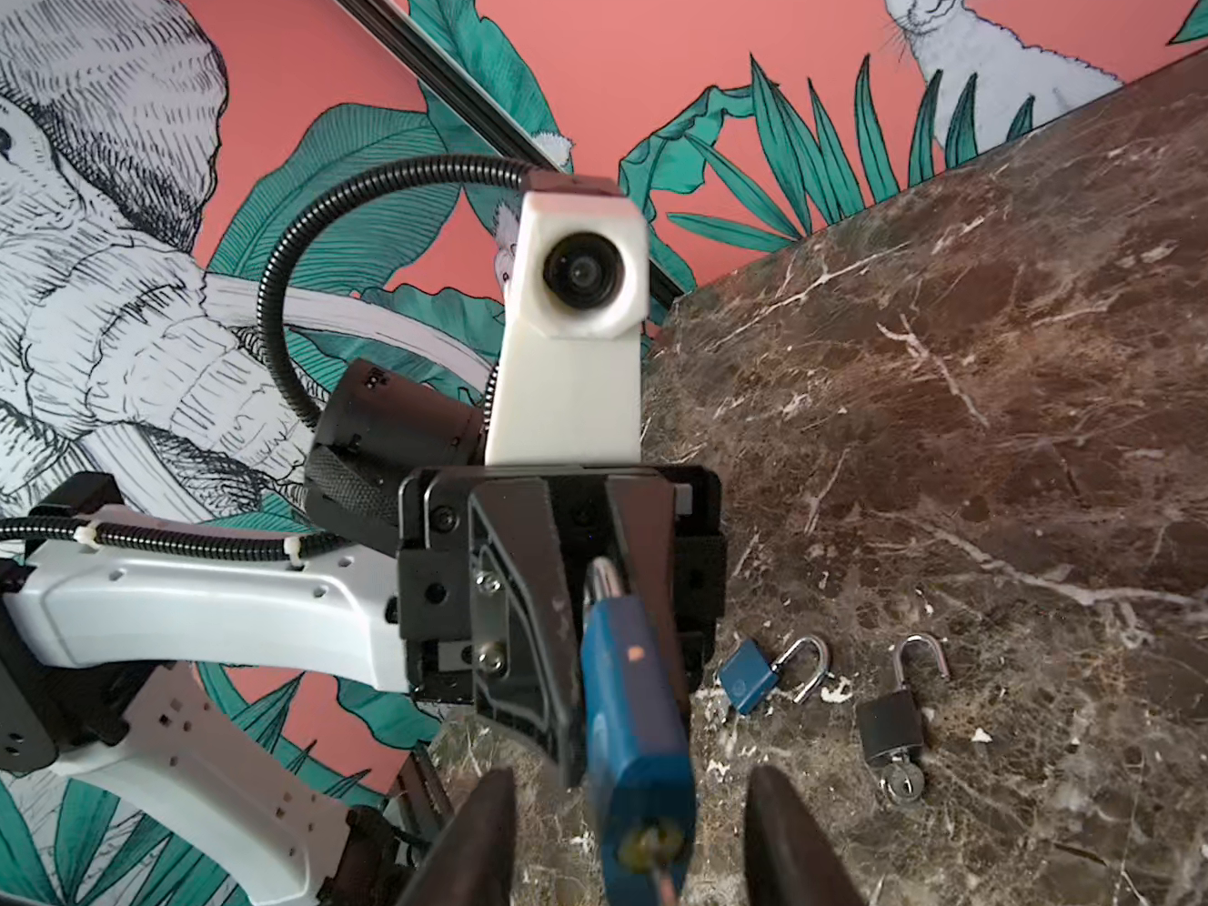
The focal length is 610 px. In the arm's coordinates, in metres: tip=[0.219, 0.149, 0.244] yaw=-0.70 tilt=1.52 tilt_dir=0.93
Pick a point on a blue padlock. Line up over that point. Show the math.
Blue padlock: at (631, 727)
Going straight down, the gripper lands at: (651, 821)
Error right in the picture ≈ 0.002 m
Error up in the picture ≈ 0.011 m
Picture right, in the arm's axes = (cos(yaw), sin(yaw)) = (cos(-0.70), sin(-0.70)) = (0.765, -0.644)
Picture up, in the arm's axes = (-sin(yaw), cos(yaw)) = (0.644, 0.765)
Move = error right × picture right + error up × picture up = 0.002 × (0.765, -0.644) + 0.011 × (0.644, 0.765) = (0.009, 0.007) m
Target = tip + move = (0.219, 0.149) + (0.009, 0.007) = (0.228, 0.156) m
Distance to move = √(0.009² + 0.007²) = 0.011 m
Lined up to begin with (within 0.02 m)? 0.011 < 0.02, so yes
